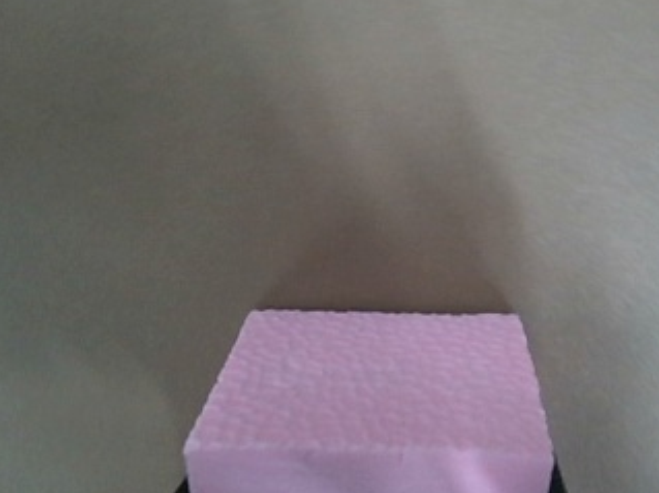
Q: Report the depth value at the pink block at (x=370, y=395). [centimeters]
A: Depth: 14 centimeters.
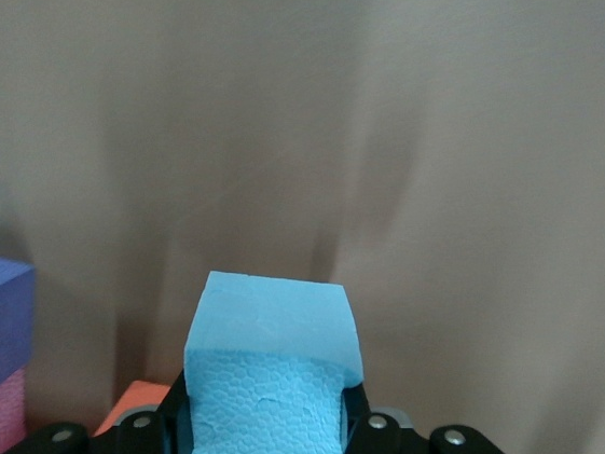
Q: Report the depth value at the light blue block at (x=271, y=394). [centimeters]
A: Depth: 13 centimeters.
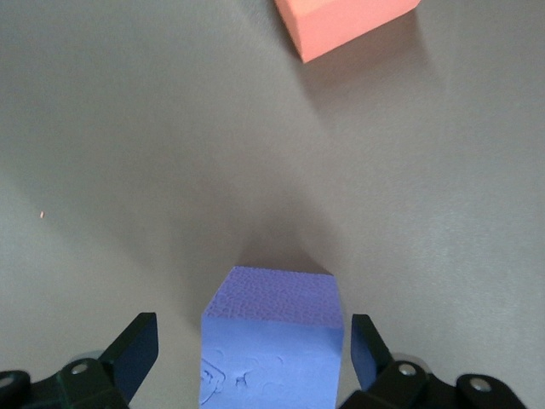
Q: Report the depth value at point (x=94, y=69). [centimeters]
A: Depth: 19 centimeters.
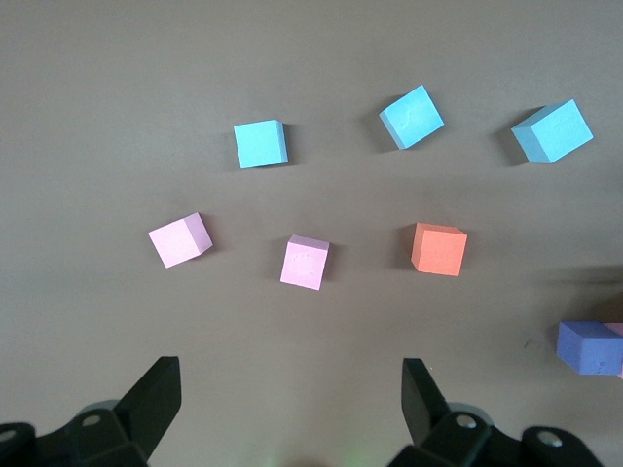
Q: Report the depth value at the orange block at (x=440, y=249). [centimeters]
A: Depth: 54 centimeters.
